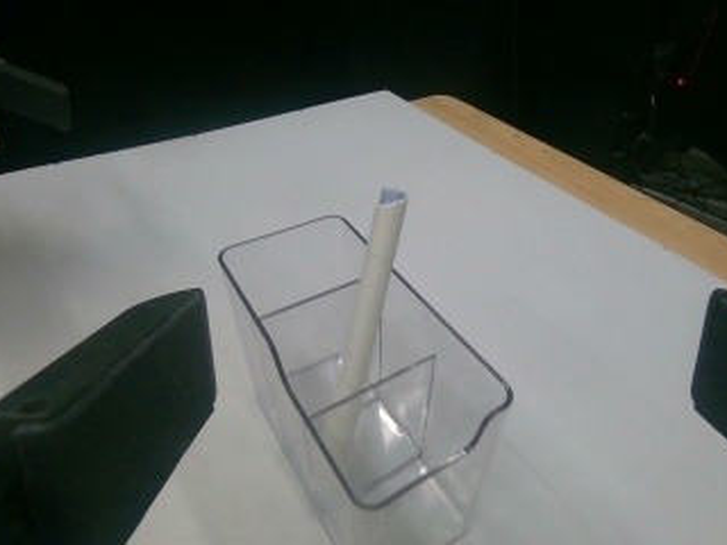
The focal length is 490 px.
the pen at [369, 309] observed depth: 8.3 inches
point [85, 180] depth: 18.4 inches
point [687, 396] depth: 10.9 inches
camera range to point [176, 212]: 16.9 inches
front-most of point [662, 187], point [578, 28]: point [578, 28]
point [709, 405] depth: 3.2 inches
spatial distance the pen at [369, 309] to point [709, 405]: 5.6 inches
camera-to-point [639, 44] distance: 54.0 inches
